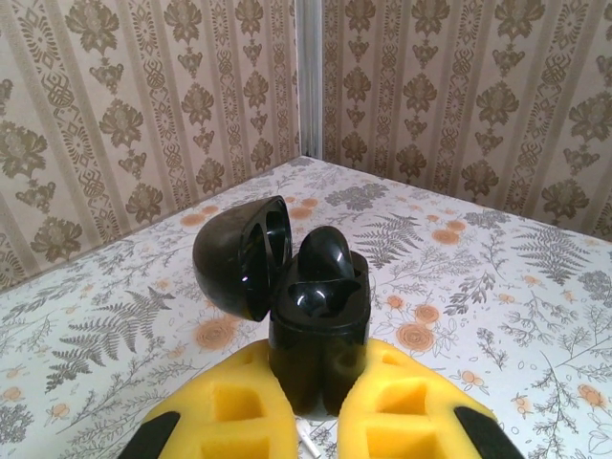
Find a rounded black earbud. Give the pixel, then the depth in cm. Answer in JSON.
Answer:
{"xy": [328, 256], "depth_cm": 8.9}

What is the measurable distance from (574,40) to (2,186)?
0.806 m

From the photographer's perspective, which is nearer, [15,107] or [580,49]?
[15,107]

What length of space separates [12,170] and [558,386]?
673mm

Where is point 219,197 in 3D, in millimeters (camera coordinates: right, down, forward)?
(-168, -61, 699)

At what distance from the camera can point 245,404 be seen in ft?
0.227

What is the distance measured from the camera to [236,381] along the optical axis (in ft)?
0.230

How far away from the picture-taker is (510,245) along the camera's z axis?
54.7 cm

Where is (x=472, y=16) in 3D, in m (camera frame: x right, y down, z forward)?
(0.264, -0.344, 0.594)

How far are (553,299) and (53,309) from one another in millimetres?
610

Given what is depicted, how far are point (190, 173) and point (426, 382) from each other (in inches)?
26.88

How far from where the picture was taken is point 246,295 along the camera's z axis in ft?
0.221

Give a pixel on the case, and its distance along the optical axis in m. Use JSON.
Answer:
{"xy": [318, 325], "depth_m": 0.067}

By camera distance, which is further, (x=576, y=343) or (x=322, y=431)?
(x=576, y=343)

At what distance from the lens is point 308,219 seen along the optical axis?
0.623 metres

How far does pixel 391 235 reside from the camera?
1.893 ft

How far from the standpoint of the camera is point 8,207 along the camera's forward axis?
1.595ft

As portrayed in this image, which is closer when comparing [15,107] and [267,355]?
[267,355]

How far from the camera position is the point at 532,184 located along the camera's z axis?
2.109 feet
